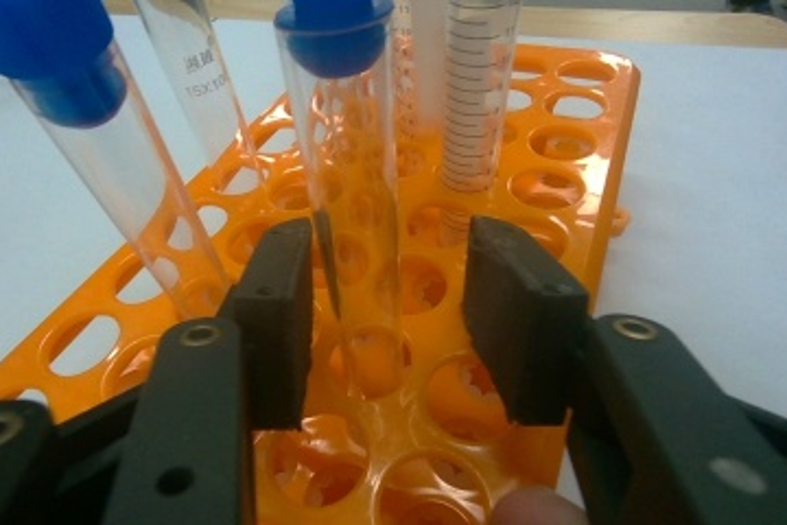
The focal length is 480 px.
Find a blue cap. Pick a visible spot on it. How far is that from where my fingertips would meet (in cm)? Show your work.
Where the fingertips would meet: at (393, 290), depth ~ 11.2 cm
Blue cap: at (335, 29), depth ~ 5.1 cm
Ahead = object depth - fingertip depth = 5.1 - 11.2 = -6.1 cm
Right of the fingertips ~ -1.1 cm
Down from the fingertips ~ -3.1 cm
Straight-line distance = sqrt(ahead**2 + right**2 + down**2) = sqrt((-6.1)**2 + (-1.1)**2 + (-3.1)**2) = 6.9 cm
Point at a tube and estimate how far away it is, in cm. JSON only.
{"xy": [44, 44], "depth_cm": 5.4}
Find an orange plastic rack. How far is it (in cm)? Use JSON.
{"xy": [412, 456], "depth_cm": 8.7}
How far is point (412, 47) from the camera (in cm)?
12.8
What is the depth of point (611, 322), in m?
0.070
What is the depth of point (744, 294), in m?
0.158
